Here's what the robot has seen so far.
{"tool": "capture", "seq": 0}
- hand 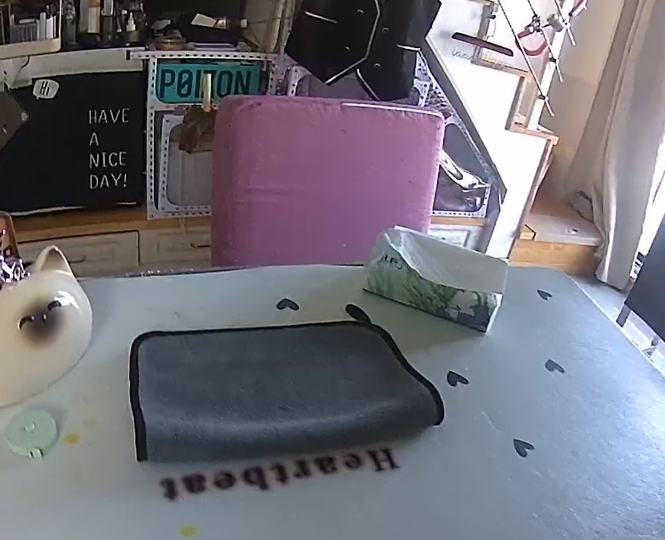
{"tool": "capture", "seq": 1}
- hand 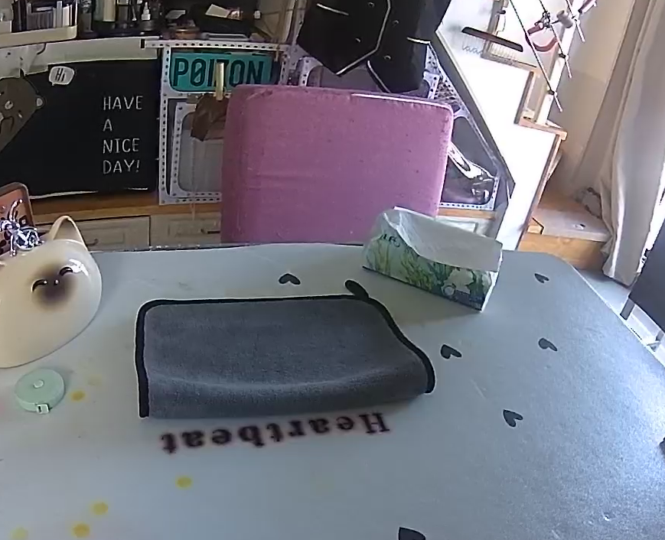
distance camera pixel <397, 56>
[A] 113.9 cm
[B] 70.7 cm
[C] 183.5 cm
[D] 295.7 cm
[C]
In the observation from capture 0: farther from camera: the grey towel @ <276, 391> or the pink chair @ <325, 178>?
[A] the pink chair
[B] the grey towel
[A]
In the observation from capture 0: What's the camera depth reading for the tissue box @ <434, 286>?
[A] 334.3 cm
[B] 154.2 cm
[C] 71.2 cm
[C]
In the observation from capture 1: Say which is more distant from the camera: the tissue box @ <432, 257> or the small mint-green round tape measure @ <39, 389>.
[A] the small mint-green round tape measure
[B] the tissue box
[B]
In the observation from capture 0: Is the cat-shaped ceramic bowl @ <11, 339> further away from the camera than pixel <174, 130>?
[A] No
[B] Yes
[A]
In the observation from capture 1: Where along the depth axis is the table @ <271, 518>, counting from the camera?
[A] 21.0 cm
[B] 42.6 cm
[B]
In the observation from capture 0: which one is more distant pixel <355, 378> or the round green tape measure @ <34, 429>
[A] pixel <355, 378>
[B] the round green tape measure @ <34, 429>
[A]
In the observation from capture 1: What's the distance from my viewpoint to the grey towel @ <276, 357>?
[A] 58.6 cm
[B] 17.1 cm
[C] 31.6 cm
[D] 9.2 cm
[A]
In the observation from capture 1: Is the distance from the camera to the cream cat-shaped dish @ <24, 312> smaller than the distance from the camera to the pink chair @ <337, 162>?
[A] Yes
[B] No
[A]
